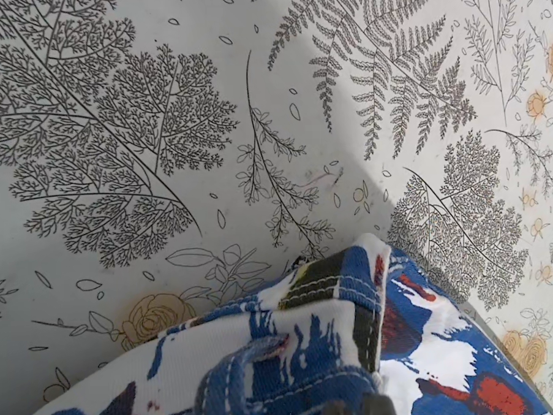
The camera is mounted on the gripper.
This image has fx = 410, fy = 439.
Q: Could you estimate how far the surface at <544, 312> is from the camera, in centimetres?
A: 34.7
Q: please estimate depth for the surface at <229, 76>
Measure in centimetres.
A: 19.0
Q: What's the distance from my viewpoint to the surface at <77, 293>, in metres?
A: 0.188
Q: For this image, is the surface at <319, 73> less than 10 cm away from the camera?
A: no
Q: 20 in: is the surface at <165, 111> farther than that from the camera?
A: no
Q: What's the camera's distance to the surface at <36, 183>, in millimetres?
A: 173
